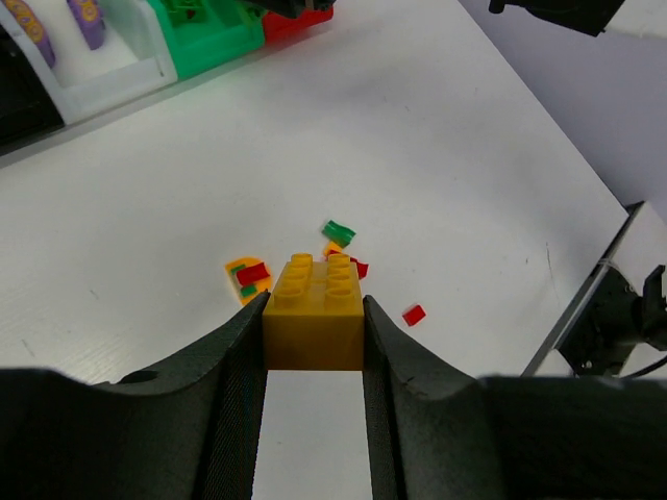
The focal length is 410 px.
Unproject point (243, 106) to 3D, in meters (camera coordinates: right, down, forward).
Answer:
(-0.106, -0.174, 0.486)

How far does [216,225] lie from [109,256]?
10.5 cm

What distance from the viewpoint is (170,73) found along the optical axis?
42.5 centimetres

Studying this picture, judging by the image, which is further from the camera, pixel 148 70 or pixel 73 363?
pixel 148 70

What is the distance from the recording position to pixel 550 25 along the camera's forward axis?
2.178 ft

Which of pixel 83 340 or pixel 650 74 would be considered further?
pixel 650 74

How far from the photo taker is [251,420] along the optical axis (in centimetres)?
11.0

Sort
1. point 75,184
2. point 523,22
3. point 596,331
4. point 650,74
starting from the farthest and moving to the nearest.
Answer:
point 523,22
point 650,74
point 596,331
point 75,184

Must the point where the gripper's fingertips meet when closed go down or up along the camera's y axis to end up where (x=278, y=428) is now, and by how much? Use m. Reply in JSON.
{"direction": "down", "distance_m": 0.153}

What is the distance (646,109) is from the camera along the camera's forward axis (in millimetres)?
646

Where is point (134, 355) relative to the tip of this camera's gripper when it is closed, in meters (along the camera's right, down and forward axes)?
(-0.173, 0.076, 0.218)

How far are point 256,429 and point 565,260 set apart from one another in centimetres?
62.7

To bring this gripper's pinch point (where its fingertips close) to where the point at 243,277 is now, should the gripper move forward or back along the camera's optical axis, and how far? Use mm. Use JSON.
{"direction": "forward", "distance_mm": 244}

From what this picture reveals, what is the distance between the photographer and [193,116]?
0.46 meters

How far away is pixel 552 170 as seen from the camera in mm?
669

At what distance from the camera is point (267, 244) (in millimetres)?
445

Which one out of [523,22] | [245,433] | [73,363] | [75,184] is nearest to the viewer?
[245,433]

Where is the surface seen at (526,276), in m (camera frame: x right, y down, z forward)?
(0.277, 0.034, 0.576)

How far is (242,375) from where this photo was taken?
0.10 metres

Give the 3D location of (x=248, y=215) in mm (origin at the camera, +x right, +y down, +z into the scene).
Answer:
(-91, -41, 448)

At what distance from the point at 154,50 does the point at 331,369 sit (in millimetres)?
414

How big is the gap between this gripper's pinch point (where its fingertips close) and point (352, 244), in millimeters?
339

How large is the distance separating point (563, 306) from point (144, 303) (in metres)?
0.55

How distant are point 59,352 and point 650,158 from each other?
87.8 centimetres

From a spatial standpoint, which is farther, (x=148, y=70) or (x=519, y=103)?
(x=519, y=103)

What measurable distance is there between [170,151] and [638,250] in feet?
2.42

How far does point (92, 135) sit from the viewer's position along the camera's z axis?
1.344 ft
